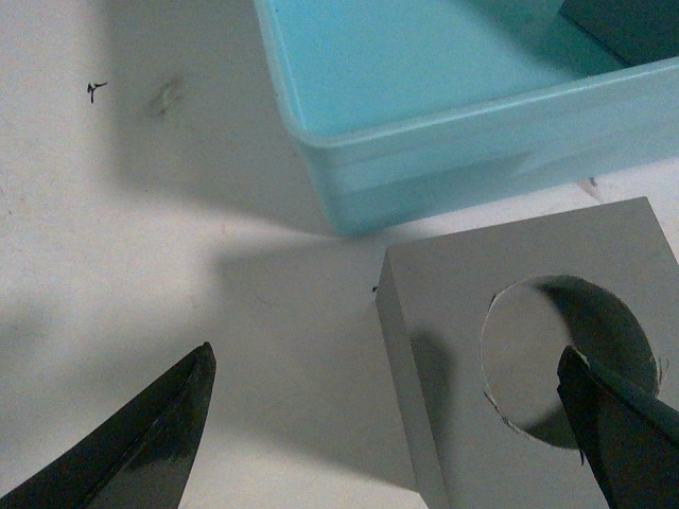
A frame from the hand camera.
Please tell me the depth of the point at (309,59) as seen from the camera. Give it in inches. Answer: 10.1 inches
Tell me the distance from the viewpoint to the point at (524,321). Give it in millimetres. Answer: 139 millimetres
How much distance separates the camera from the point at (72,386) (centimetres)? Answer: 20.3 centimetres
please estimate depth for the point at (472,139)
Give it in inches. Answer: 5.5 inches
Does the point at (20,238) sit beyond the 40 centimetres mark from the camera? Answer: nope
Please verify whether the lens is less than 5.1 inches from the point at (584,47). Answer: nope
